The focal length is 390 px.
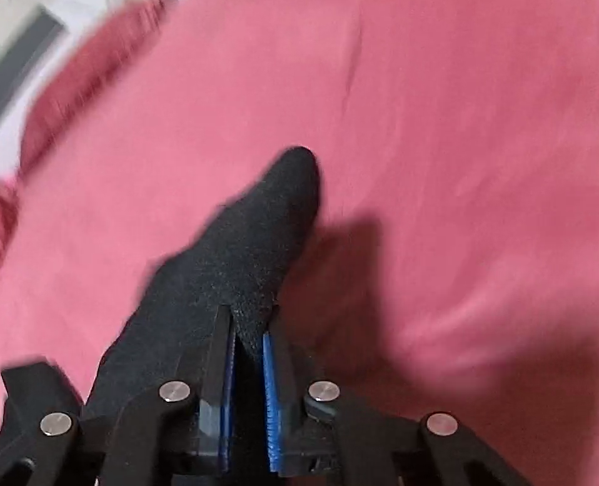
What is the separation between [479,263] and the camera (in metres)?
0.19

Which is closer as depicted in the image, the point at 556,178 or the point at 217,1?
the point at 556,178

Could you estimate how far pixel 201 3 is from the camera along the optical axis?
750 millimetres

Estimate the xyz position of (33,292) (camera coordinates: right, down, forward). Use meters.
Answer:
(-0.431, 0.091, 0.520)

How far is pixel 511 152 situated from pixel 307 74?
21.7cm

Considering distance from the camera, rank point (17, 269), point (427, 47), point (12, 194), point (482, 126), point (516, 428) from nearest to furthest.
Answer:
point (516, 428), point (482, 126), point (427, 47), point (17, 269), point (12, 194)

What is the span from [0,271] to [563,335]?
104.6cm

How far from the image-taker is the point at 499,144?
207 mm

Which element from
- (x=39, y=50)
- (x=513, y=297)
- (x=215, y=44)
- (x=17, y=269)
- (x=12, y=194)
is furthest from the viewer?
(x=39, y=50)

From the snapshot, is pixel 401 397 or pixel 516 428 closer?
pixel 516 428

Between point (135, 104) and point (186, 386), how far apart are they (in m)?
0.67

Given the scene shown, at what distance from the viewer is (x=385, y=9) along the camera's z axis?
0.33 m

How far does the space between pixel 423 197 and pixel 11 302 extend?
0.72 metres

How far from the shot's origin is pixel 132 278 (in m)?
0.35

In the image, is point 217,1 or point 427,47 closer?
point 427,47

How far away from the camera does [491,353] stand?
166 millimetres

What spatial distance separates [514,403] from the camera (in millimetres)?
147

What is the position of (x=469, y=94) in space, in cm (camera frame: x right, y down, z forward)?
(12.0, -9.9, 23.4)

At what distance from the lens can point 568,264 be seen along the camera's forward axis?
15.9cm

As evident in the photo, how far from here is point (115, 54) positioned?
863mm

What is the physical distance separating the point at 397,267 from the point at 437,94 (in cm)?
13.1

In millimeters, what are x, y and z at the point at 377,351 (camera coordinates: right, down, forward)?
(42, 58, 198)

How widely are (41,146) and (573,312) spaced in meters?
1.34
